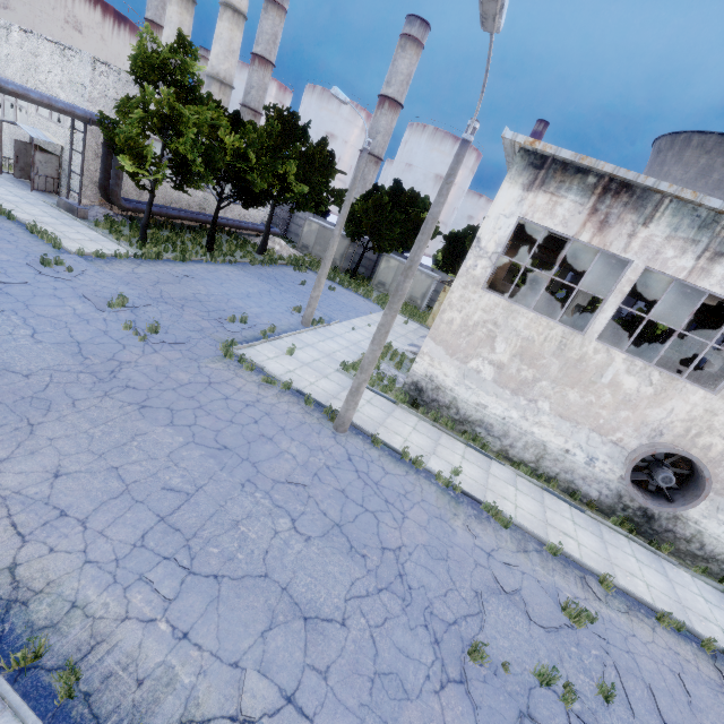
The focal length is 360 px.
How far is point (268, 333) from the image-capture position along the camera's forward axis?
16141 mm

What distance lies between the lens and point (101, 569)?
18.6ft

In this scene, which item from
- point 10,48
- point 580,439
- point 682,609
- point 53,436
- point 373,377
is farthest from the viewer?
point 10,48

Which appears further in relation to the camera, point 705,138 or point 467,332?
point 705,138

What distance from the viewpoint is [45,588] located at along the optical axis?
17.0 feet

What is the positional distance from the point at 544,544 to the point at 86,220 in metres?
26.6

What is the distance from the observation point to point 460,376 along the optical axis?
1409 centimetres

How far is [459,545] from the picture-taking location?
905cm

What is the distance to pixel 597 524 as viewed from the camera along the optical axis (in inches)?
490

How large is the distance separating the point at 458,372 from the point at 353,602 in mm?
9268

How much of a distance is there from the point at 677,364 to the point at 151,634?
33.6m

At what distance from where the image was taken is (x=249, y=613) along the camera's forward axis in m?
5.90

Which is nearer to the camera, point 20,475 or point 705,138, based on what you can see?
point 20,475

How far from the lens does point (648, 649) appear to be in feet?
27.6

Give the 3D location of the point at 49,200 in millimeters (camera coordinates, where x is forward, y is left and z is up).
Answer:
(20906, 18064, 9310)

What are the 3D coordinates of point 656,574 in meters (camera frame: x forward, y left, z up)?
(11.19, -9.11, -6.56)

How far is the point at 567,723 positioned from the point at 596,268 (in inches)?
541

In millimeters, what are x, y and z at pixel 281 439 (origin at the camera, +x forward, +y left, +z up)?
(10047, 2245, -2151)

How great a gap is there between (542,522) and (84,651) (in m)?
11.4

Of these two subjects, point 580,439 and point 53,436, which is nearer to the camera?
point 53,436

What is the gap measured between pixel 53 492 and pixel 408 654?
6.87 metres

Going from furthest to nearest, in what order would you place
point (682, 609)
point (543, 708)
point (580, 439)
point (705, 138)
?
point (705, 138) > point (580, 439) > point (682, 609) > point (543, 708)

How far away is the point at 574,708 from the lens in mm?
6523
